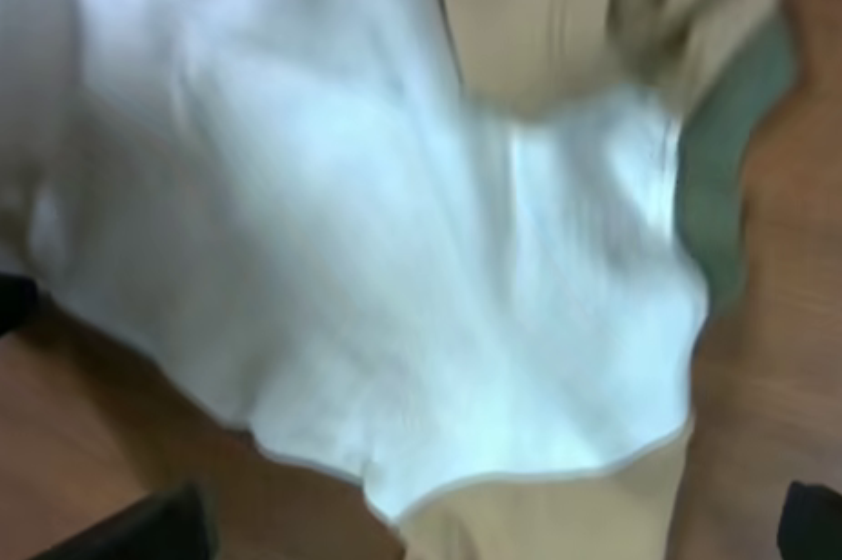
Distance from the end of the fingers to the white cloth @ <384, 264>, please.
116 mm
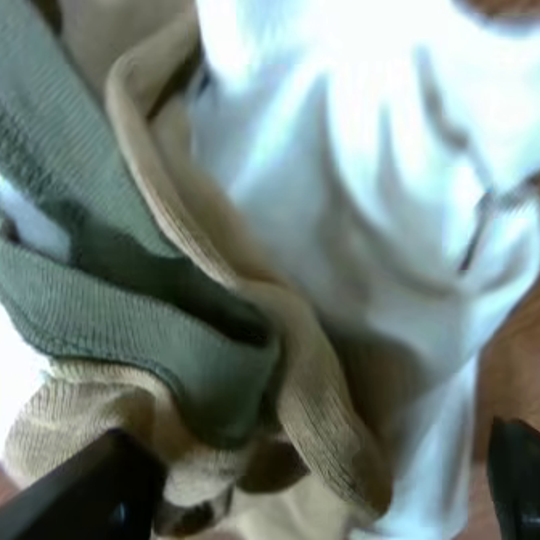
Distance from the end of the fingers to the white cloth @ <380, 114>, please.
63 mm
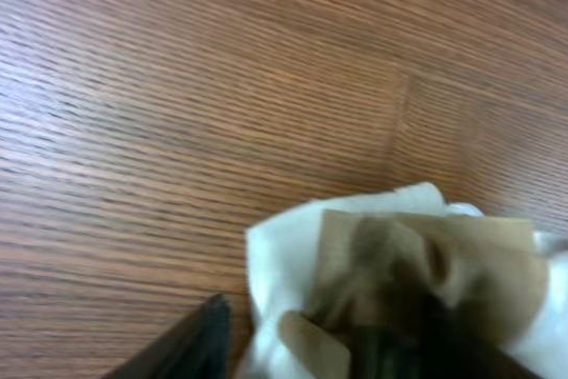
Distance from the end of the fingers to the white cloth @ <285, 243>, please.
31 mm
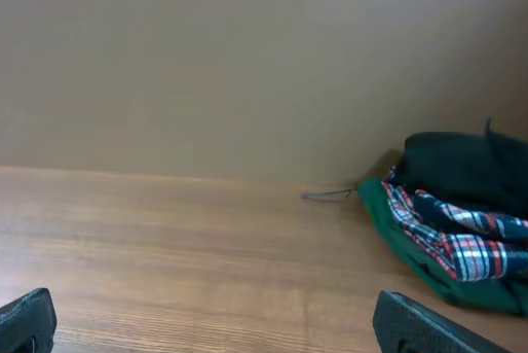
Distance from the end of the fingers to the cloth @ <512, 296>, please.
380 mm
